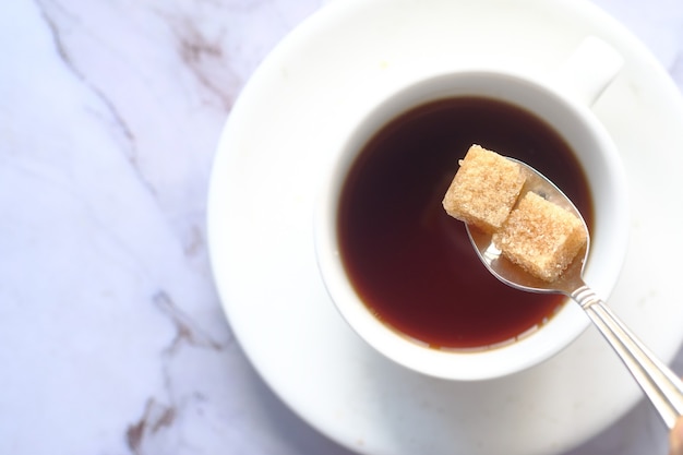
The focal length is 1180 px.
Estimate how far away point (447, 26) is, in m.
0.339
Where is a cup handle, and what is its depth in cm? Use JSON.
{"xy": [590, 70], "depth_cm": 31.5}
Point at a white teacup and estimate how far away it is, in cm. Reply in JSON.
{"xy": [586, 146], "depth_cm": 31.8}
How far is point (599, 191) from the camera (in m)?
0.319
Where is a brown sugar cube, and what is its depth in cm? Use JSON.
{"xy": [540, 237], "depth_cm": 31.0}
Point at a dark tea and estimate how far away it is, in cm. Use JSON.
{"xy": [431, 241], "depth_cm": 34.2}
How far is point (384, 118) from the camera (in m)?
0.332
